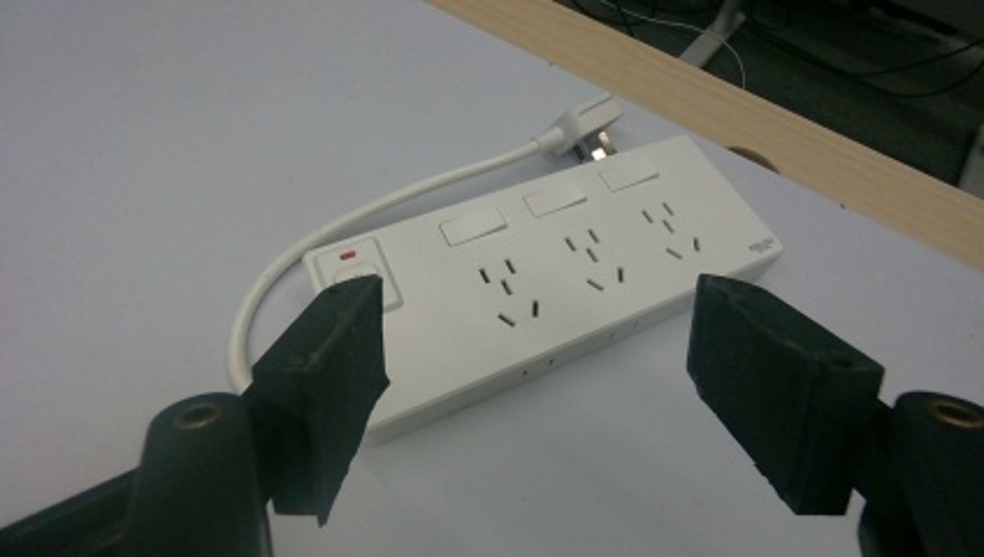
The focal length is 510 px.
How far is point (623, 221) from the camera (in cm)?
24.2
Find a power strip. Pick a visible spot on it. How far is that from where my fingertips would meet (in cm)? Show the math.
Where the fingertips would meet: pixel (530, 316), depth ≈ 11.2 cm
Power strip: pixel (537, 270), depth ≈ 22.5 cm
Forward = object depth - fingertip depth = 22.5 - 11.2 = 11.3 cm
Right of the fingertips ≈ 1.2 cm
Down from the fingertips ≈ -1.2 cm
Distance = √(forward² + right² + down²) = √(11.3² + 1.2² + (-1.2)²) = 11.4 cm
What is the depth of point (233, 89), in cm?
30.5
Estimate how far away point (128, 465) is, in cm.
19.5
